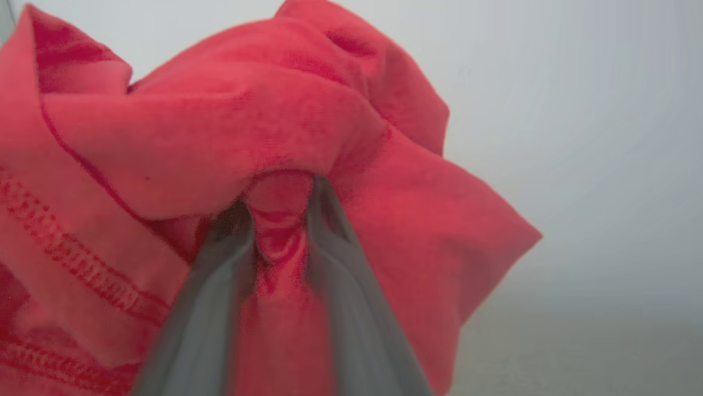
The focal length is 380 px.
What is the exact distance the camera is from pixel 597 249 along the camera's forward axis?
597 millimetres

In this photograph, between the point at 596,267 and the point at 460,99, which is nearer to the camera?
the point at 460,99

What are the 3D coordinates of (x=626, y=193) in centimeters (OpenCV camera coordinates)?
(37.4, -0.8, 55.4)

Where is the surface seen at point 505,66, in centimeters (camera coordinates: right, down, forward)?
(19.5, -16.9, 48.8)

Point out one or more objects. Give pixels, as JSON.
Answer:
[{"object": "garment", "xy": [171, 147]}]

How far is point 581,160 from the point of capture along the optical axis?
538 mm

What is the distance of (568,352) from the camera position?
430mm

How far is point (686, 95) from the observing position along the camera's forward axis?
48.9 cm

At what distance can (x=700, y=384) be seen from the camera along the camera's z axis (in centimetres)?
40.1

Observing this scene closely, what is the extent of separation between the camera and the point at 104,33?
0.50 m

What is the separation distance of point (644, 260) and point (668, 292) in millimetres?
75

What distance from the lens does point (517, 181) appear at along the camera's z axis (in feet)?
1.83

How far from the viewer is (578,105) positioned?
505 mm

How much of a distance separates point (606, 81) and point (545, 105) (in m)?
0.07

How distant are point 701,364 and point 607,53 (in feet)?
1.16

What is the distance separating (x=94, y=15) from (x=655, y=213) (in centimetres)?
86.0

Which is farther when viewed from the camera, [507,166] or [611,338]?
[507,166]
